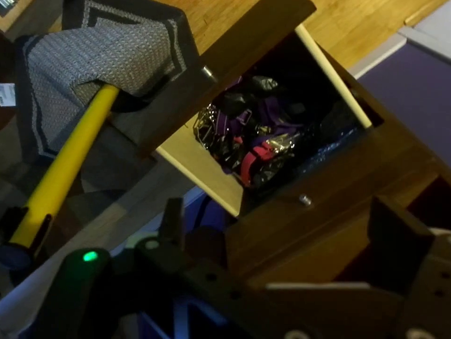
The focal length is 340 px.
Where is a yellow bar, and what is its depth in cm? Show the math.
Location: (49, 194)
Opposite edges: (54, 160), (77, 173)
Size in the image = sqrt((77 - 54)^2 + (173 - 160)^2) = 26 px
True size: about 6.1 cm
Distance = focal length * true size / size in the image = 340 * 6.1 / 26 = 79.8 cm
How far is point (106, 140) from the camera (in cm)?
164.9
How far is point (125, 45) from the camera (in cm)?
124.2
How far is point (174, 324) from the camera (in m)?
0.10
